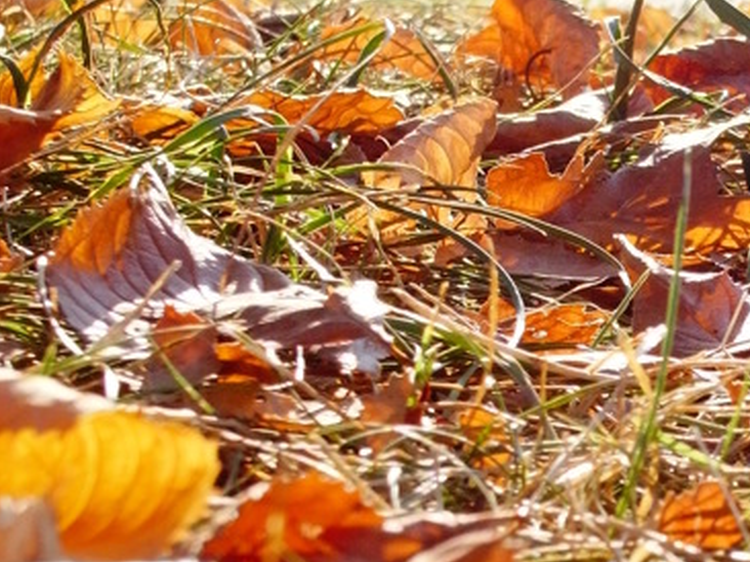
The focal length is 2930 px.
Input: What is the distance between the camera and the surface at (603, 550) (mm)? A rough figure will do. Number only.
Output: 534
Input: What is the distance between the camera and the backlit leaf at (197, 279) (mm)? A rough figure will do. Number only.
Output: 626
Input: What is the distance between the camera and the surface at (328, 519) (mm)? A rough figure will do. Number only.
Output: 499
Input: What is the distance between the camera and the surface at (359, 134) (mm)? A rough figure will do. Number only.
Output: 785
Input: What is the distance between the camera and the surface at (304, 329) (mm)? A rough figure will do. Number only.
Output: 613
Input: The backlit leaf at (197, 279) to the surface at (328, 519), how far (mm)? A rough figure will do. Number only.
Output: 145
Input: what's the real distance the surface at (304, 329) to the surface at (359, 134)
Answer in mm. A rough figure will do. Number only.
Output: 184
